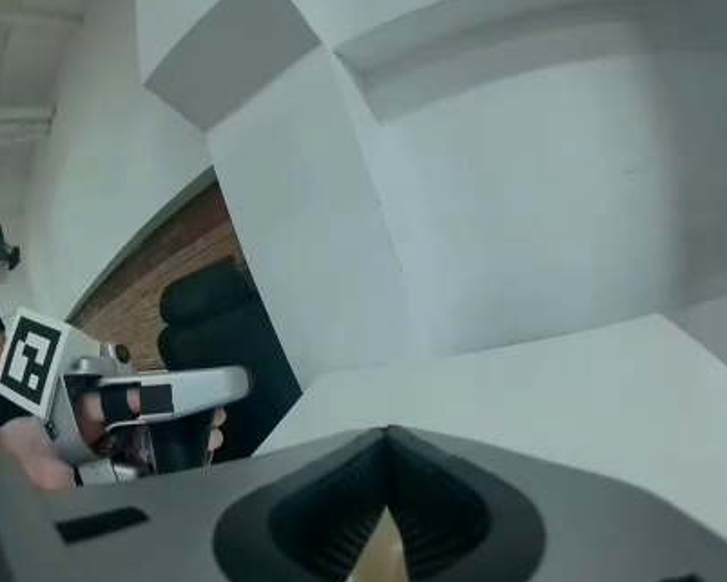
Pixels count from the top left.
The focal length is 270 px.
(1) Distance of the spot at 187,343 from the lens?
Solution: around 850mm
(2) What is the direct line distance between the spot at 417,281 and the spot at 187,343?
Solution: around 789mm
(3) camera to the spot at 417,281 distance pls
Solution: around 624mm
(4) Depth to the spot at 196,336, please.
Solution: around 850mm
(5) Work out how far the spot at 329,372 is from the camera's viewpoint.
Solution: around 695mm
